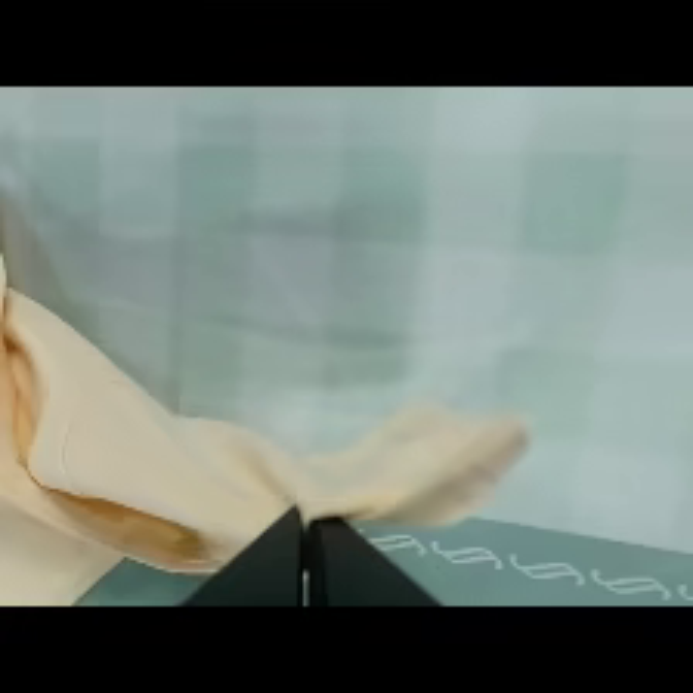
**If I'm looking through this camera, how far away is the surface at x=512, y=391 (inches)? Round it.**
13

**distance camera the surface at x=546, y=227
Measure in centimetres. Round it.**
30

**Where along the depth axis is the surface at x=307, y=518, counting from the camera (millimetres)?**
183

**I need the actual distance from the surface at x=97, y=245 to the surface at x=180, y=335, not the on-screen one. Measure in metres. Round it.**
0.06

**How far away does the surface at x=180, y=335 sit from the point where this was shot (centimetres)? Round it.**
36

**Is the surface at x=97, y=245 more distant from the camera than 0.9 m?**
No.

